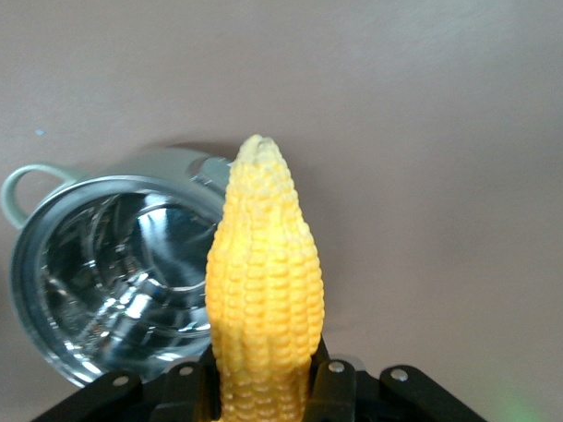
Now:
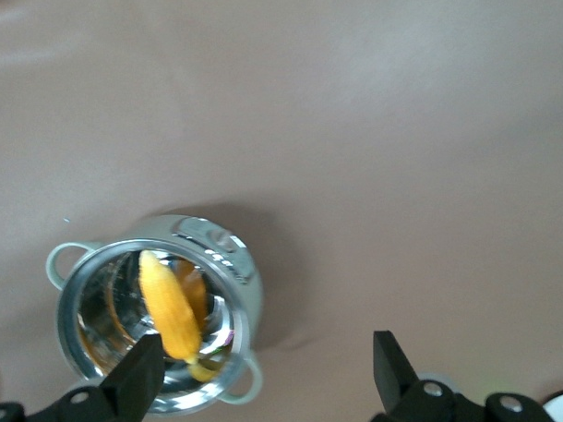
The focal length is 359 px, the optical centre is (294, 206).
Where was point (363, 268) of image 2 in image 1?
[417, 257]
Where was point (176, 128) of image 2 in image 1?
[209, 29]
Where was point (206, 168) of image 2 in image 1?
[241, 94]
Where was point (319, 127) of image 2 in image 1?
[406, 64]
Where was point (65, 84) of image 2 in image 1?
out of view
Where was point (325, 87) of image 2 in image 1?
[428, 7]
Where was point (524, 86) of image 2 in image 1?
out of view
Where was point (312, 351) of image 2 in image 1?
[332, 343]
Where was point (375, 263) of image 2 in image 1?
[433, 253]
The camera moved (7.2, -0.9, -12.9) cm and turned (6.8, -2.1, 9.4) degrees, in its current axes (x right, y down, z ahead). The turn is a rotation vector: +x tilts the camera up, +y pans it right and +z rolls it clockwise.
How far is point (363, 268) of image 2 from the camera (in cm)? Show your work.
Same point in image 1: (417, 257)
Lens distortion: small
Corrected for the turn = (417, 257) rotated by (-6.8, 2.1, -9.4) degrees = (445, 279)
Disparity in x = 445 - 363 = 82 px
Pixels from centre = 445 - 294 = 151 px
Depth = (focal length * move right - pixels from centre * move ahead) / disparity = (359 * 7.2 - 151 * (-12.9)) / 82 = (2584.8 - (-1947.9)) / 82 = 4532.7 / 82 = 55.3 cm
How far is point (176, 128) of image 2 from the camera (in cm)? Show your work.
Same point in image 1: (209, 29)
Lens distortion: small
Corrected for the turn = (209, 29) rotated by (-6.8, 2.1, -9.4) degrees = (204, 94)
Disparity in y = 94 - 128 = -34 px
Pixels from centre = 94 - 206 = -112 px
Depth = (focal length * move down - pixels from centre * move ahead) / disparity = (359 * (-0.9) - (-112) * (-12.9)) / (-34) = (-323.1 - 1444.8) / (-34) = -1767.9 / (-34) = 52.0 cm
